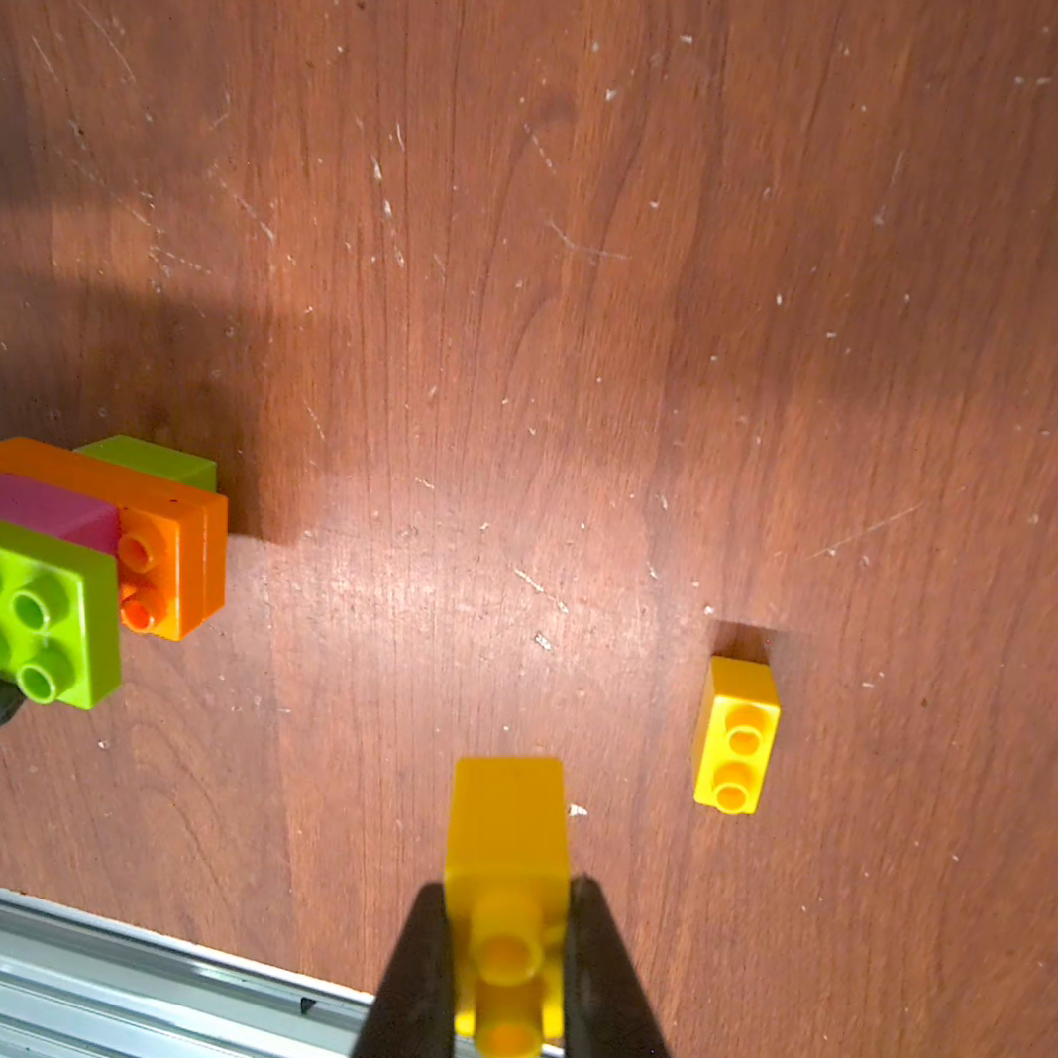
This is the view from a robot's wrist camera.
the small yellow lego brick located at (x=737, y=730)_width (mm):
17
